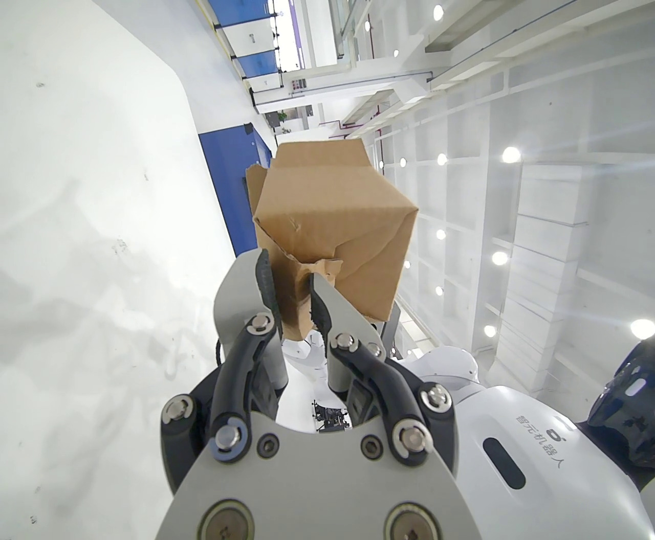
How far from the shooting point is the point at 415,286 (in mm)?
6602

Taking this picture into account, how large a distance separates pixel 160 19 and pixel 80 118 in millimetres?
2780

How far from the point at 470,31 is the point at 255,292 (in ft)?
19.021

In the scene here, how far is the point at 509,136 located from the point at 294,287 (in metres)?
4.641

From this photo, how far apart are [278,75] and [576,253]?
19.823 ft

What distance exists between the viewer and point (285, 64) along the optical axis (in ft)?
16.465

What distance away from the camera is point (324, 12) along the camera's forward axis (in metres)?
4.827

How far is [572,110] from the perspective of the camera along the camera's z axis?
2470 mm

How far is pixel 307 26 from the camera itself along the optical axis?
4957 millimetres

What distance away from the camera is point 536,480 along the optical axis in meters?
0.265

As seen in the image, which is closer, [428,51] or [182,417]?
[182,417]

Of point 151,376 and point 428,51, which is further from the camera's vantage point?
point 428,51

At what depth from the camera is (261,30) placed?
149.34 inches

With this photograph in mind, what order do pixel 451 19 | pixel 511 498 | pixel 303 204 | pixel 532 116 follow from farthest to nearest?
pixel 451 19 → pixel 532 116 → pixel 511 498 → pixel 303 204

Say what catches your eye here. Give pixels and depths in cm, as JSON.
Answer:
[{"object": "brown corrugated cardboard carton", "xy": [332, 216], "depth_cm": 13.6}]

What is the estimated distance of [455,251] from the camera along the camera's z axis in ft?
16.314

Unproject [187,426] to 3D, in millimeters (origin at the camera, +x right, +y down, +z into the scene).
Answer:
(-38, 43, 68)

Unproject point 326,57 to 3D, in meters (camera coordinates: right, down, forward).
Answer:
(0.176, -4.957, 5.305)
